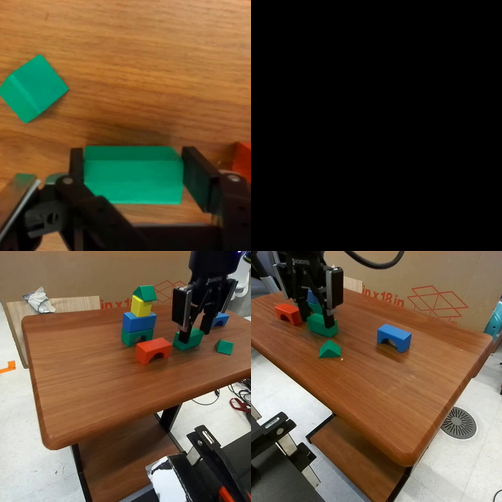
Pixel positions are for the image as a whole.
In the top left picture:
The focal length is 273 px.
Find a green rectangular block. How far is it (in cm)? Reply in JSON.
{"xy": [131, 180], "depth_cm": 16.0}
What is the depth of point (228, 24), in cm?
16.8
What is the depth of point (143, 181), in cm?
16.0
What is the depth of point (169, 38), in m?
0.17
